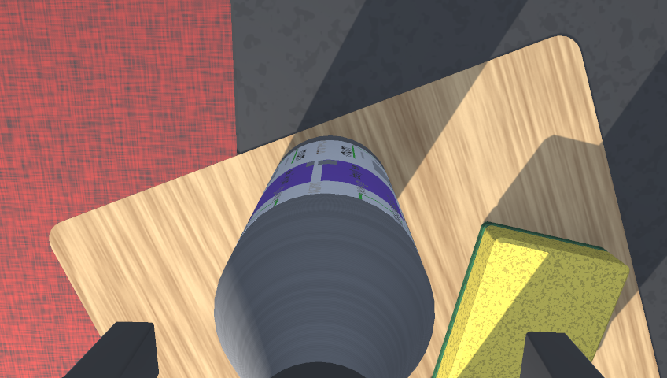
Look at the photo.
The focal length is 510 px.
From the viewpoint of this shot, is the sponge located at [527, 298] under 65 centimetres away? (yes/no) Yes.
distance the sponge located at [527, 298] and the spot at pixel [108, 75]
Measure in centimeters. The sponge located at [527, 298] and the spot at pixel [108, 75] are 87.8 centimetres apart.
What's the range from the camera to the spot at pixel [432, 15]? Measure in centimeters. The spot at pixel [432, 15] appears at a camera distance of 25.8 centimetres.
